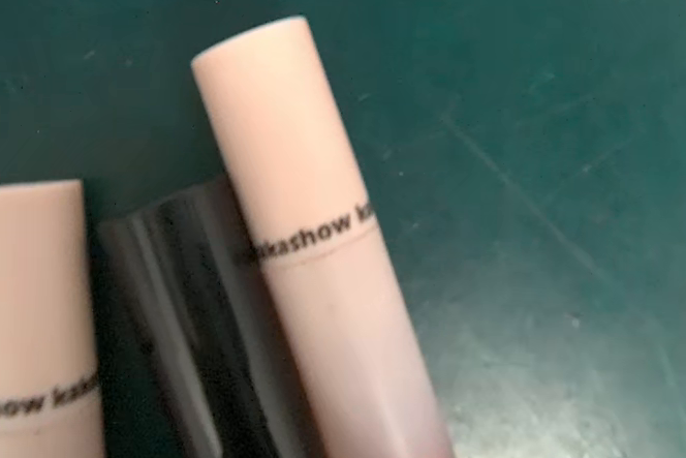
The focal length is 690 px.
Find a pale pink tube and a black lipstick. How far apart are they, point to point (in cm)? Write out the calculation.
Pale pink tube: pixel (263, 82), depth ≈ 9.4 cm
Black lipstick: pixel (181, 245), depth ≈ 9.5 cm
Gap across the image ≈ 2.4 cm
Depth gap = 9.5 - 9.4 = 0.1 cm
Total distance = √(gap across the image² + depth gap²) = √(2.4² + 0.1²) = 2.4 cm
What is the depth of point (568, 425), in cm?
12.1
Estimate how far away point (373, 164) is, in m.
0.116
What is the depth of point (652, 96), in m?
0.120
